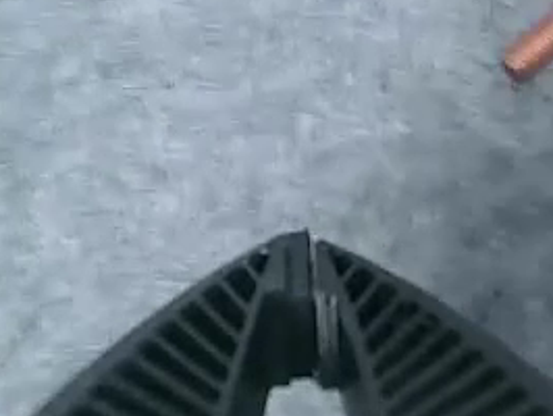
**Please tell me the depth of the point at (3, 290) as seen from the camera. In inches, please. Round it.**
Around 9 in

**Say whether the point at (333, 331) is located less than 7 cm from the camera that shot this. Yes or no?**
No

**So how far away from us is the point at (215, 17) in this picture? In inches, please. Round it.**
Around 10 in

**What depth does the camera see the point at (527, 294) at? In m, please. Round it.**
Around 0.22 m

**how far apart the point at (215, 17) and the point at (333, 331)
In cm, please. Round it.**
Around 16 cm

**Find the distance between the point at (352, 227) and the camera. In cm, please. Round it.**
Around 23 cm

